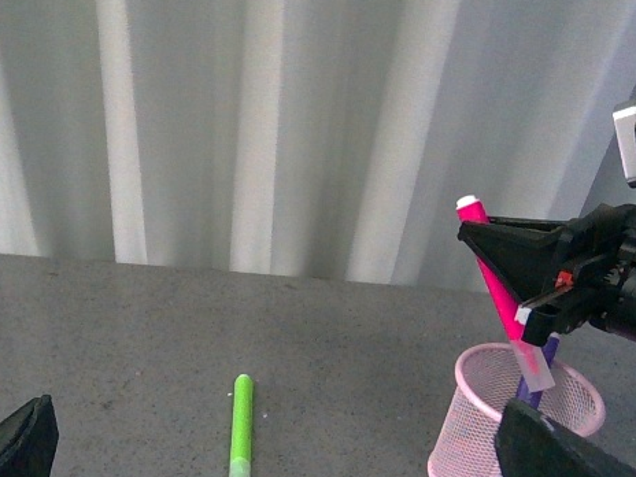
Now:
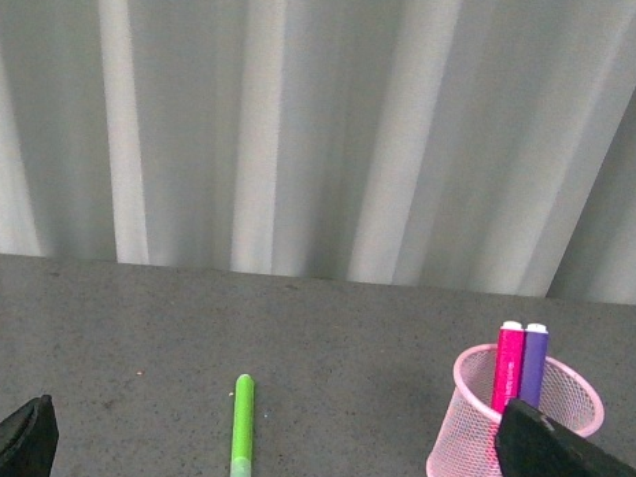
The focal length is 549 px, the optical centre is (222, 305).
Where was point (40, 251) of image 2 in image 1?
[38, 251]
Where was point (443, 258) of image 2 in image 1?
[442, 258]
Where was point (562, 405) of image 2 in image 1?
[563, 404]
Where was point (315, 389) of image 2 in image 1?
[315, 390]
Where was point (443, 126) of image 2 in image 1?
[442, 126]
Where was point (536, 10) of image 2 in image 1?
[535, 9]
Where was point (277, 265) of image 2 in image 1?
[276, 265]
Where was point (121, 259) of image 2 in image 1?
[119, 259]
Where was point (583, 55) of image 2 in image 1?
[582, 55]
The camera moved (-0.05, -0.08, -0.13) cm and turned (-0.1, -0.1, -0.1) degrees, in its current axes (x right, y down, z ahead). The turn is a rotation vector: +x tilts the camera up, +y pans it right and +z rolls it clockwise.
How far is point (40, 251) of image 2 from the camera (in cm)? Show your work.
Same point in image 1: (38, 251)
Lens distortion: small
Corrected for the turn = (38, 251) rotated by (0.1, 0.1, 0.1) degrees = (39, 250)
Parallax in x = 39 - 40 = -1 px, too small to triangulate
Depth by eye ≈ 69.1 cm
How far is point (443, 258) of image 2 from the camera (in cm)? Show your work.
Same point in image 1: (442, 258)
Lens distortion: small
Corrected for the turn = (442, 258) rotated by (0.1, 0.1, 0.1) degrees = (443, 257)
Parallax in y = 257 - 258 = -1 px, too small to triangulate
Depth by eye ≈ 67.6 cm
